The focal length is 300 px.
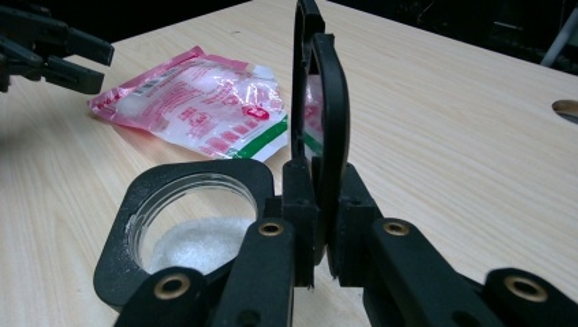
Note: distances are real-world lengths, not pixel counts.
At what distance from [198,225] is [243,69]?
23.1 cm

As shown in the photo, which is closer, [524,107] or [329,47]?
[329,47]

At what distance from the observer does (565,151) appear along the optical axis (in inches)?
10.70

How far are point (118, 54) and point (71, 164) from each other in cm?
23.4

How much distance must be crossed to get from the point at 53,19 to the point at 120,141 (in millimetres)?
129

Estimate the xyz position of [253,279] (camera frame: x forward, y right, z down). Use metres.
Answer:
(0.057, -0.007, 0.022)

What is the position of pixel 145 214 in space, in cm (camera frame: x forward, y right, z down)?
(14.5, -7.0, 2.5)

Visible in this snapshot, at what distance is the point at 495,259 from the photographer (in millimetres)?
201

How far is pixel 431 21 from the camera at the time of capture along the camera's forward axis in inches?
65.37

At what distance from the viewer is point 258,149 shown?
0.25 metres

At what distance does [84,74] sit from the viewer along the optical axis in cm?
25.2

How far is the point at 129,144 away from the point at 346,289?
245 millimetres

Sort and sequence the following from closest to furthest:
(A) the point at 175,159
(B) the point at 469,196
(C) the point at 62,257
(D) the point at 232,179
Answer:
(D) the point at 232,179 < (C) the point at 62,257 < (B) the point at 469,196 < (A) the point at 175,159

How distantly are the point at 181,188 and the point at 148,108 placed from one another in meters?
0.18

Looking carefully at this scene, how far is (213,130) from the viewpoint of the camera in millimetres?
262

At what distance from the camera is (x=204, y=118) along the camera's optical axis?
273 millimetres

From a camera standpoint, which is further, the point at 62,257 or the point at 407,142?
the point at 407,142

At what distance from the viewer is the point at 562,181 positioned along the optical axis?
0.25 m

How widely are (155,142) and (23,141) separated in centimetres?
13.9

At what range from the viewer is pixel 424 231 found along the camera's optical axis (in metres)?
0.22

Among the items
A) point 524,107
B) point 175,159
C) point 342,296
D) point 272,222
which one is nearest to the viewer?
point 272,222

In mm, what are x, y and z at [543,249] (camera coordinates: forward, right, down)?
(205, 177, 60)

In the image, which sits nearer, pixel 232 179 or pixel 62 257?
pixel 232 179
